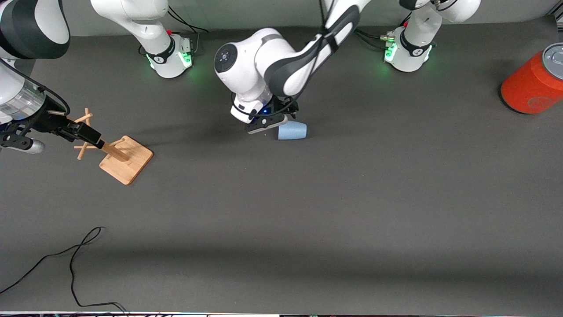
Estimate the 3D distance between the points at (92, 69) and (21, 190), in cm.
58.2
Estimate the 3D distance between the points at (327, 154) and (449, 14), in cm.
60.1
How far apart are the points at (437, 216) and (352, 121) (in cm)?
46.6
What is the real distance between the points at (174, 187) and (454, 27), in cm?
139.7
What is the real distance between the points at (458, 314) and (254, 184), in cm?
79.2
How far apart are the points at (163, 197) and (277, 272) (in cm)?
50.1
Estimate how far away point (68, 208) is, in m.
1.081
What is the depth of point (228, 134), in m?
1.162
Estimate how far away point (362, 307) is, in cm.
92.4
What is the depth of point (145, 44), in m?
1.084
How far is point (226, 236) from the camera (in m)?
1.021
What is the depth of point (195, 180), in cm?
109.7
